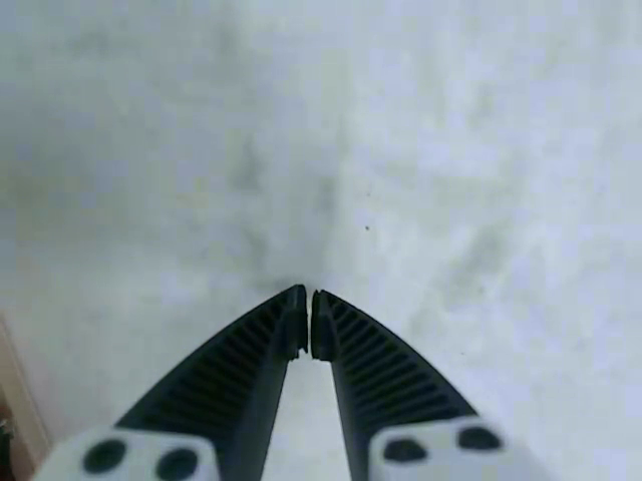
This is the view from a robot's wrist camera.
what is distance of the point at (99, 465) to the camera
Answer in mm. 68 millimeters
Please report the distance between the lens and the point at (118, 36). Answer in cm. 10 centimeters
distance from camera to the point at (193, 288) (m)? 0.13 meters
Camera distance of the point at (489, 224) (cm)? 12 centimeters
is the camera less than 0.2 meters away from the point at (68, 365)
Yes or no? yes
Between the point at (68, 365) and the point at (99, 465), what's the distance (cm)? 9 centimeters
